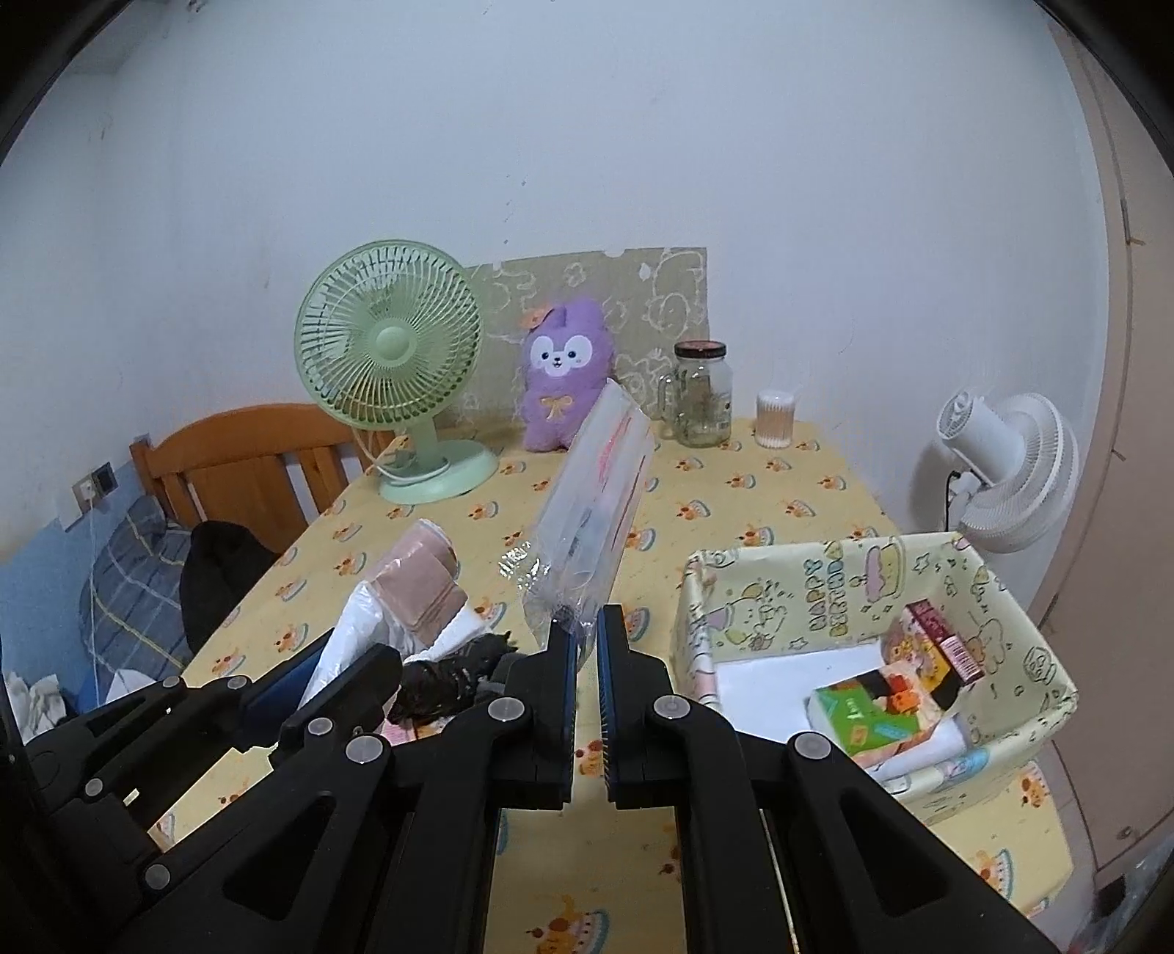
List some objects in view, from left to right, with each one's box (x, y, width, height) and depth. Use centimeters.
wooden chair: [130, 404, 224, 149]; 80.6 cm
green electric fan: [296, 240, 201, 265]; 40.6 cm
pink tissue pack: [368, 520, 99, 127]; 14.8 cm
purple plush toy: [522, 298, 91, 153]; 59.9 cm
glass mason jar: [657, 341, 76, 107]; 58.1 cm
cotton swab container: [754, 390, 41, 59]; 58.1 cm
green snack package: [808, 661, 134, 107]; 19.2 cm

